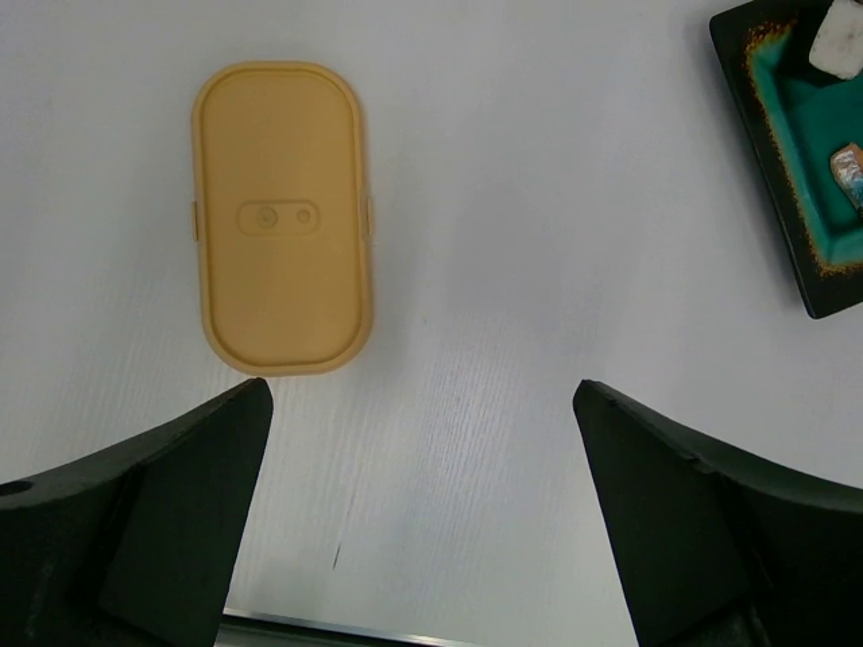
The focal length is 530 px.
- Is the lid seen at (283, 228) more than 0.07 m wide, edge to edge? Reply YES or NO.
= YES
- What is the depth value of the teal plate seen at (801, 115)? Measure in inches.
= 13.6
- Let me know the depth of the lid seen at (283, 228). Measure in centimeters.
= 31.1
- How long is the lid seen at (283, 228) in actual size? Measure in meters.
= 0.186
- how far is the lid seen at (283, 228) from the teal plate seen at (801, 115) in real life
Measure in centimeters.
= 34.5
